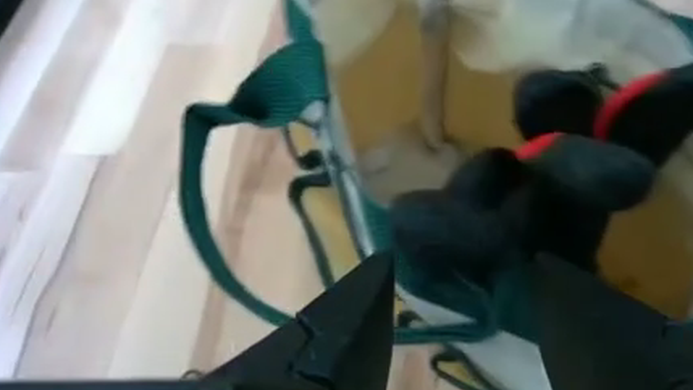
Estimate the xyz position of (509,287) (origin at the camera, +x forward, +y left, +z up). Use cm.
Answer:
(12.6, -4.1, -2.3)

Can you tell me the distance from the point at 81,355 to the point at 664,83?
1.016 feet

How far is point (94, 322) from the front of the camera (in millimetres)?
311

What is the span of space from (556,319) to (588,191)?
0.165ft

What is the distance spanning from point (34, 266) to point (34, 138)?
0.096 m

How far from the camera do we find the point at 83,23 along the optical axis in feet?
1.404

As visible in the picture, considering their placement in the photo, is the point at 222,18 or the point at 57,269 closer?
the point at 57,269

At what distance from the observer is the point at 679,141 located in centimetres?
14.5

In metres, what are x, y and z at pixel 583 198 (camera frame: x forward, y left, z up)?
(0.125, -0.060, -0.001)

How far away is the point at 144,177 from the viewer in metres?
0.351

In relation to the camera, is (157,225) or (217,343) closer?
(217,343)

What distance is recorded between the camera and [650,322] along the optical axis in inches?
2.71

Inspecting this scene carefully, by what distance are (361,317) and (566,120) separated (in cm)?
11.3

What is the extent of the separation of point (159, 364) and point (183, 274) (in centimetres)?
5.0

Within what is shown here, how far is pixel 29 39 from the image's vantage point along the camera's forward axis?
430 millimetres

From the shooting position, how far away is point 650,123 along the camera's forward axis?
145 mm

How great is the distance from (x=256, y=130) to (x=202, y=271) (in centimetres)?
9.6

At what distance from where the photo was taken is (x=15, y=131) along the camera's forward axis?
389mm

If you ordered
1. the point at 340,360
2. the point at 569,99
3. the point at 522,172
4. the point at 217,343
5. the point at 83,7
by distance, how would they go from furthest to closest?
the point at 83,7, the point at 217,343, the point at 569,99, the point at 522,172, the point at 340,360

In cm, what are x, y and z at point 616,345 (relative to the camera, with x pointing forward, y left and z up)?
(6.6, -3.6, -2.0)

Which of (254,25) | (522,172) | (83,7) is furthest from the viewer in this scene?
(83,7)

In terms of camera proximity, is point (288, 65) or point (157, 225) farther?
point (157, 225)

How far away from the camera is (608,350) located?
2.69 inches
